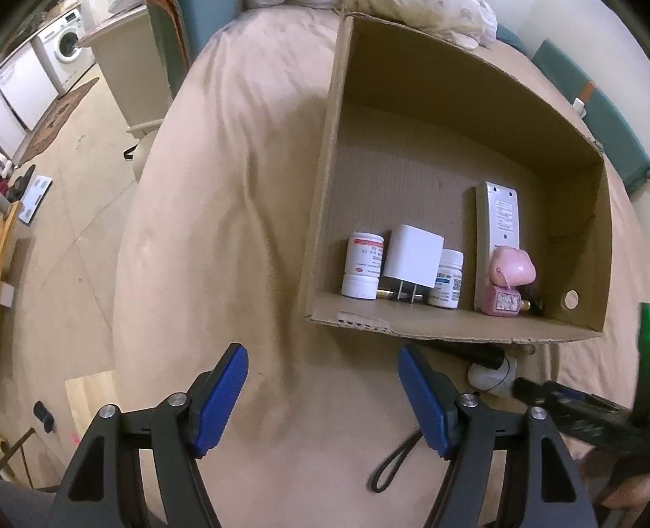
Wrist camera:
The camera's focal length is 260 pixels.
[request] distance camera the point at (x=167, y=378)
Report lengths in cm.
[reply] 16.4 centimeters
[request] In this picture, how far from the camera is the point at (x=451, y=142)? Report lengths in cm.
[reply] 22.1 centimeters
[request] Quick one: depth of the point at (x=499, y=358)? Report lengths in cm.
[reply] 17.7 centimeters
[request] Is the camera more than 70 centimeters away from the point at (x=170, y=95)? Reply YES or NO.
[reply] NO
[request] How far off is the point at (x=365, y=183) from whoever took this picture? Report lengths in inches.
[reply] 8.4 inches
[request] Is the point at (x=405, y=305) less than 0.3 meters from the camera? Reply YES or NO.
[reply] YES
